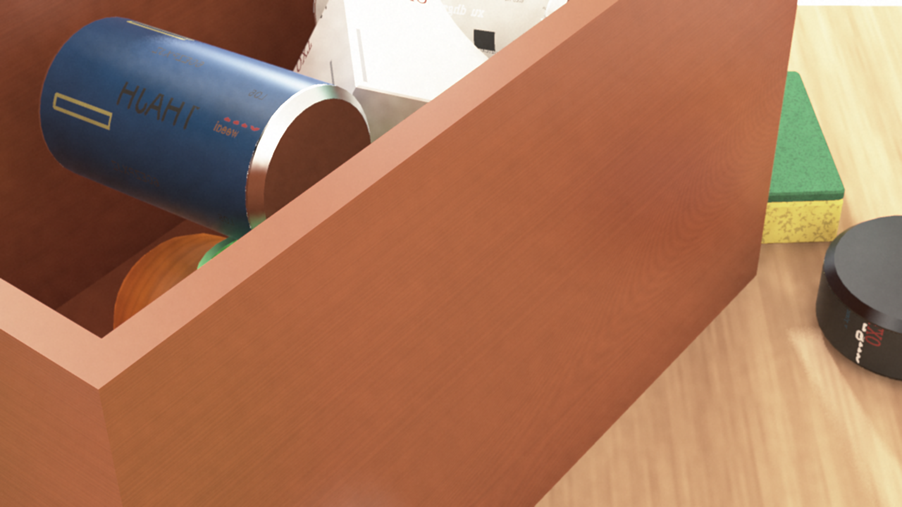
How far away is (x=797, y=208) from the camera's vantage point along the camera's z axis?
2.509 feet

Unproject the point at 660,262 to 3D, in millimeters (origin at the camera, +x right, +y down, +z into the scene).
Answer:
(87, 4, 657)

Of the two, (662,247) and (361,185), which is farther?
(662,247)

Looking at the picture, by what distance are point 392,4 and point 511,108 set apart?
0.167 metres

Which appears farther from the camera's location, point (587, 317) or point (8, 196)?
point (8, 196)

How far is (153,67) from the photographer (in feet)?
1.941

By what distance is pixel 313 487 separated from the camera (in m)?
0.497

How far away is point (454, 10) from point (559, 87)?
15.2 centimetres

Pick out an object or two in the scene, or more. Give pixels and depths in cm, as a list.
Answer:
- can [192,124]: 57.0 cm

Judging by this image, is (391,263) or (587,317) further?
(587,317)

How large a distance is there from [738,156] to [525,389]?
0.158 meters

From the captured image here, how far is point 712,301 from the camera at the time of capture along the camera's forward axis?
0.726 metres

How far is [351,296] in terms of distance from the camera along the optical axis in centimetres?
47.0

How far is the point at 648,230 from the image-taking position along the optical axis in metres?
0.633

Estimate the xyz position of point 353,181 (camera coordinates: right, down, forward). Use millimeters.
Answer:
(-28, -21, 457)

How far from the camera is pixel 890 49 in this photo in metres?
0.917

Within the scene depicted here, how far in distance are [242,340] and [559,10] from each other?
6.67 inches

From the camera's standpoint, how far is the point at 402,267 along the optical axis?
48.8cm
